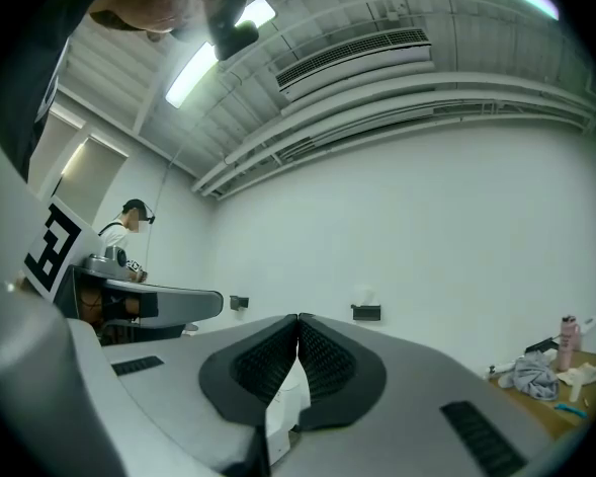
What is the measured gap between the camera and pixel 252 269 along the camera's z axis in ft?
4.731

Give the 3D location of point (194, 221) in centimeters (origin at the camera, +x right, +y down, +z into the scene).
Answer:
(-154.3, -24.8, 203.0)

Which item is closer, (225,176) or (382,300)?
(382,300)

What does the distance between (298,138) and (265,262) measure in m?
1.229

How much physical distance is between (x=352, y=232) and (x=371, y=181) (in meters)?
0.466

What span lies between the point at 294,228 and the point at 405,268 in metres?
0.913

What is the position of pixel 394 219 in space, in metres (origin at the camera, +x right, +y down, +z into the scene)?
(0.662, -0.129, 0.942)

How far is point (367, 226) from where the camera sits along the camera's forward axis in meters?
1.025

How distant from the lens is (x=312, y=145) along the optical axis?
58.14 inches

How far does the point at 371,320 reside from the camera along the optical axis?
78.6cm

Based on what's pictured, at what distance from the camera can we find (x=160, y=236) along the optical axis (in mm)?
1578

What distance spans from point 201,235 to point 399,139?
2.736 m

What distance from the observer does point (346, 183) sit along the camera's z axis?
4.063 feet

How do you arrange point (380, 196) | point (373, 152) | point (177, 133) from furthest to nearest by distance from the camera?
point (177, 133), point (373, 152), point (380, 196)

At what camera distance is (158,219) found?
1580 mm

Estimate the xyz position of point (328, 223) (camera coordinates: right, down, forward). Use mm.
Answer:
(242, -121, 1197)

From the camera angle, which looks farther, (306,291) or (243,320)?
(243,320)

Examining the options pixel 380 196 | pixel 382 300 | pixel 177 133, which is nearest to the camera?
pixel 382 300

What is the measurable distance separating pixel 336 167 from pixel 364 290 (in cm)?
111.4

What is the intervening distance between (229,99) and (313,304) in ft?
6.921

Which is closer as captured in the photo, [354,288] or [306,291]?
[354,288]

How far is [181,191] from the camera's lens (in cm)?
190.5

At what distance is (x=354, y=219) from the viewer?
1094 mm
